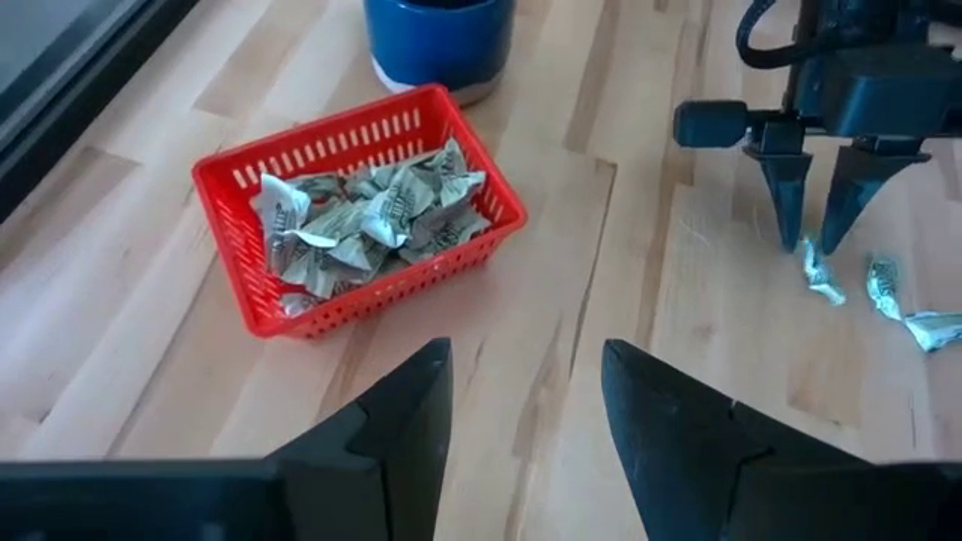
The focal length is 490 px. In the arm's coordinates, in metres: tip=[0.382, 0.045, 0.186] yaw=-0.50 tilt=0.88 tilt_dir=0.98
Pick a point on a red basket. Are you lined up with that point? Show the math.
Red basket: pixel (382, 132)
Going straight down, the gripper lands at: (472, 473)
Gap right in the image ≈ -0.063 m
Gap up in the image ≈ 0.193 m
Image right, in the arm's axes = (cos(yaw), sin(yaw)) = (cos(-0.50), sin(-0.50)) = (0.878, -0.479)
Image up, in the arm's axes = (-sin(yaw), cos(yaw)) = (0.479, 0.878)
Move = gap right × image right + gap up × image up = -0.063 × (0.878, -0.479) + 0.193 × (0.479, 0.878) = (0.037, 0.200) m
Goal = tip + move = (0.382, 0.045) + (0.037, 0.200) = (0.419, 0.245) m
Distance to move = √(0.037² + 0.200²) = 0.203 m
Lined up (within 0.02 m)? 0.203 ≥ 0.02, so no
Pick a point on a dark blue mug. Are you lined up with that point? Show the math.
Dark blue mug: pixel (439, 38)
Going straight down, the gripper lands at: (472, 473)
Gap right in the image ≈ -0.030 m
Gap up in the image ≈ 0.246 m
Image right, in the arm's axes = (cos(yaw), sin(yaw)) = (cos(-0.50), sin(-0.50)) = (0.878, -0.479)
Image up, in the arm's axes = (-sin(yaw), cos(yaw)) = (0.479, 0.878)
Move = gap right × image right + gap up × image up = -0.030 × (0.878, -0.479) + 0.246 × (0.479, 0.878) = (0.091, 0.230) m
Goal = tip + move = (0.382, 0.045) + (0.091, 0.230) = (0.473, 0.275) m
Distance to move = √(0.091² + 0.230²) = 0.247 m
Lined up (within 0.02 m)? 0.247 ≥ 0.02, so no
